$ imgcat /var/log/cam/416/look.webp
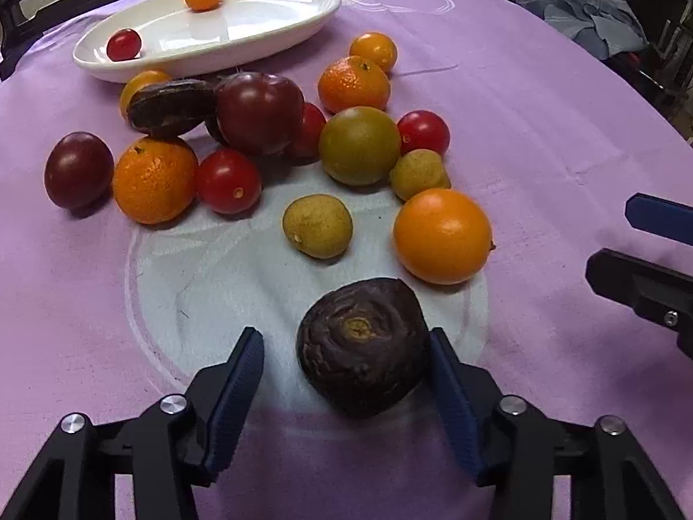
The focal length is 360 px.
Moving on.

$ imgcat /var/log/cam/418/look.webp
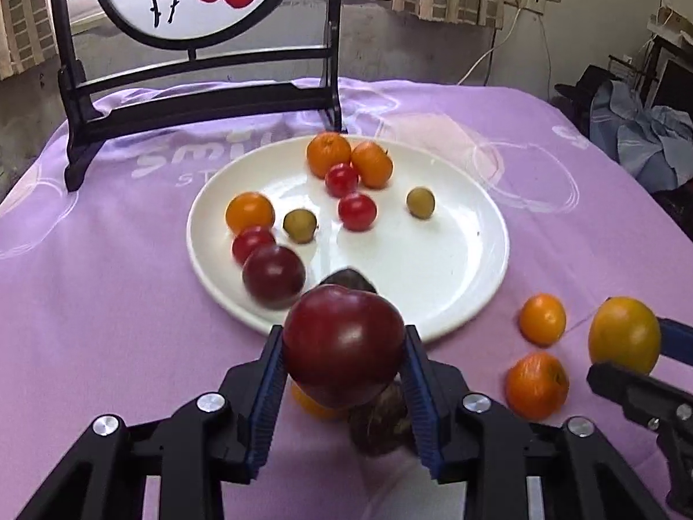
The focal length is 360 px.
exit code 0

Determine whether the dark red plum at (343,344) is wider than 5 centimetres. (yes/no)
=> No.
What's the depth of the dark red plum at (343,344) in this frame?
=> Around 9.7 centimetres.
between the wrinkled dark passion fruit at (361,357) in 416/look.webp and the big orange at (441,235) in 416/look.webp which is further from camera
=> The big orange.
